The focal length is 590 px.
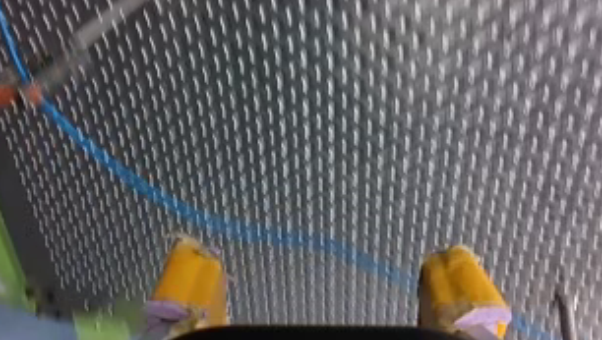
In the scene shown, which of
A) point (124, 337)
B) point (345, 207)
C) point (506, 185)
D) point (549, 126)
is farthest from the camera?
point (124, 337)

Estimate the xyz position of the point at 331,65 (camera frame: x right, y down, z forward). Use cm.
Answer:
(2.2, -7.6, 43.2)

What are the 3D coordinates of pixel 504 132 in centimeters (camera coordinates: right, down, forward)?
(14.8, -2.7, 42.7)

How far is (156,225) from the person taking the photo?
57.9 centimetres

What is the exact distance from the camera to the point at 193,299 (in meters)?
0.12

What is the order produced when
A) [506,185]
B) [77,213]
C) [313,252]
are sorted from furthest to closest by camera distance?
[77,213], [313,252], [506,185]

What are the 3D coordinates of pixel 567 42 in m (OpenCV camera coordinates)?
(0.172, -0.082, 0.380)

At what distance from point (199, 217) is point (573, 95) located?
0.33 metres

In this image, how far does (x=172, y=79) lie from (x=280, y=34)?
0.10m

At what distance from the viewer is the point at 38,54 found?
0.50 metres

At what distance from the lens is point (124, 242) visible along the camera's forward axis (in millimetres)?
604

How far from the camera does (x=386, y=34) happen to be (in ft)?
1.34

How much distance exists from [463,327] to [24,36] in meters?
0.48

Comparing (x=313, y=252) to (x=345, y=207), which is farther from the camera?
(x=313, y=252)

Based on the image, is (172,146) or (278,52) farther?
(172,146)

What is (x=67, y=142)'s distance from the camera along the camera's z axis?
546 millimetres

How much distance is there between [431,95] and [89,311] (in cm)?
47.8

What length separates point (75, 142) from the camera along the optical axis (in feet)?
1.78

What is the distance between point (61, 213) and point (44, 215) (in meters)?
0.02

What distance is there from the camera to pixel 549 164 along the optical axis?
0.43 m

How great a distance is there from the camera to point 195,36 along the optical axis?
1.473 feet

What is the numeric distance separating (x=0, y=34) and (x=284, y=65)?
0.791 feet

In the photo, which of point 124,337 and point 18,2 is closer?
point 18,2
